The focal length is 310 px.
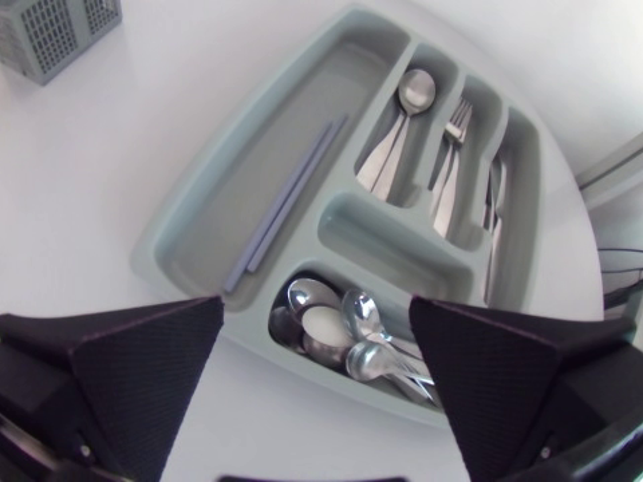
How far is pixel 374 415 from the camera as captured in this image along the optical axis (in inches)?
7.86

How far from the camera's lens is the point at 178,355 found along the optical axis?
0.232 feet

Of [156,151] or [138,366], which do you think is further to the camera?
[156,151]

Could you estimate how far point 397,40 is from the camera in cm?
28.5

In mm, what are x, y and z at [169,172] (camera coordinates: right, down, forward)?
(-121, -54, 217)

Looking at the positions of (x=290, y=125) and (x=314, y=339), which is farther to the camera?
(x=290, y=125)

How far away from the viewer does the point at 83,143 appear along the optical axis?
20.2 centimetres

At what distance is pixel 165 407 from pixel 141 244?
130 millimetres

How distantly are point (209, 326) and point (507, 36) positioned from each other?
26.47 inches

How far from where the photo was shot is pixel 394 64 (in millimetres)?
251

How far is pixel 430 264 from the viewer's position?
22.1cm

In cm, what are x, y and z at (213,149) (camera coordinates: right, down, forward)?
(-7.2, -6.0, 18.7)

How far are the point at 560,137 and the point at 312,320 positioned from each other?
0.752m

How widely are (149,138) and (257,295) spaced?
168 millimetres

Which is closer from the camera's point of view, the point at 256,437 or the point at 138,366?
the point at 138,366

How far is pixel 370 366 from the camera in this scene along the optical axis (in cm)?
19.0

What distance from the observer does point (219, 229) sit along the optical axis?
0.213 m
